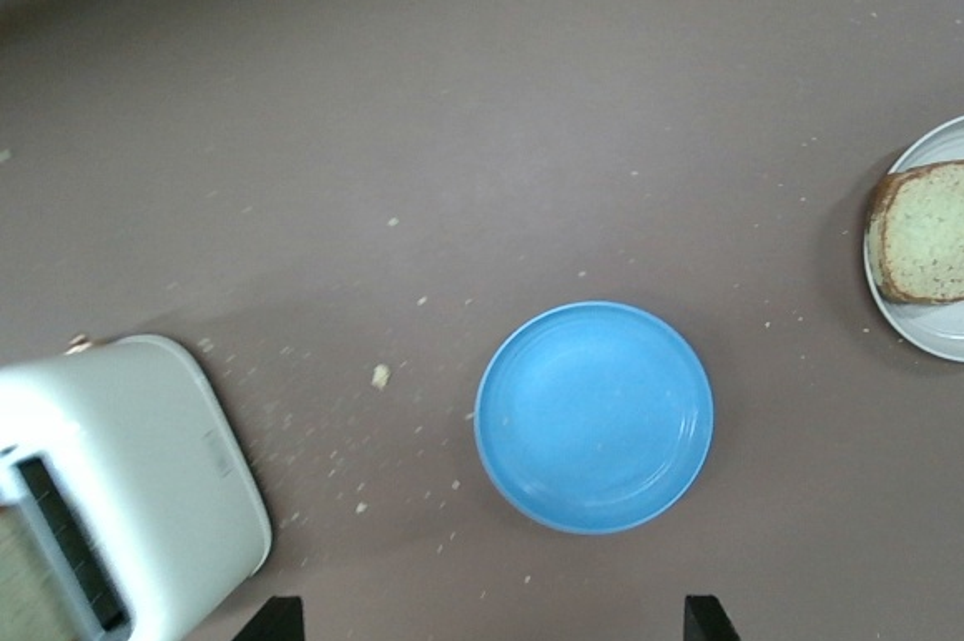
Taking the bread slice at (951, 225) as the reference point, is the blue plate at (592, 399) to the right or to the left in the picture?

left

Could you check if the bread slice is to the left or right of the white toaster in this image?

right

If the gripper fingers can only open to 9 centimetres, is the blue plate at (592, 399) too wide to fit between them? True or false?

true

